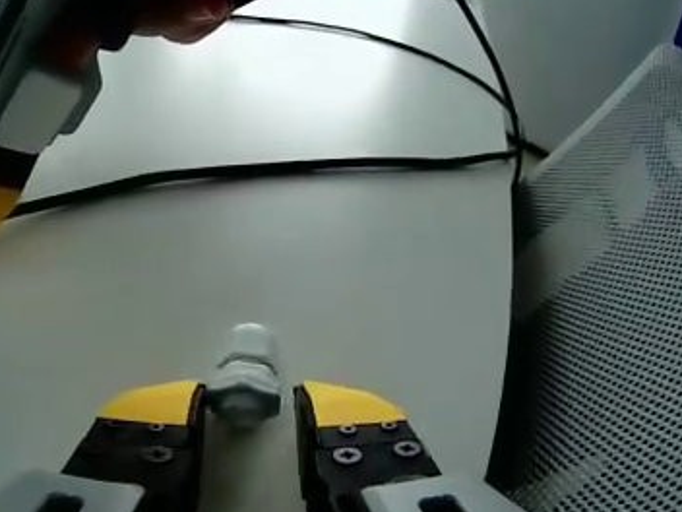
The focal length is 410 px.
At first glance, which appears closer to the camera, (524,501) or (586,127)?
(524,501)

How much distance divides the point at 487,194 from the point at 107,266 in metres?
0.23

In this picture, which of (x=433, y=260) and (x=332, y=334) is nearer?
(x=332, y=334)

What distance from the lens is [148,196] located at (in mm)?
179

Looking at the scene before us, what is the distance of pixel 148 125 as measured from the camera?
8.61 inches

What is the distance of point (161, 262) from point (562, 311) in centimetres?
20.9

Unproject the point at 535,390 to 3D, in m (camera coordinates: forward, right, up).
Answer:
(0.176, 0.097, -0.066)

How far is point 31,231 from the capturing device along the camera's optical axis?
0.14 m

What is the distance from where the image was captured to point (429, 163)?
10.46 inches

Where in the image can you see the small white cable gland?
[247,371]

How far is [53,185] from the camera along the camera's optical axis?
164mm

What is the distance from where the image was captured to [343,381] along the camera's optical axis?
146mm

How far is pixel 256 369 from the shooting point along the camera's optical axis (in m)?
0.12

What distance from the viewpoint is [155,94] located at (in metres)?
0.25

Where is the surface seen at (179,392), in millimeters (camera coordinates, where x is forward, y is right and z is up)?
(100, -41, -38)

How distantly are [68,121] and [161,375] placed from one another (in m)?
0.09

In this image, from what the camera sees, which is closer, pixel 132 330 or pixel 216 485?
pixel 216 485
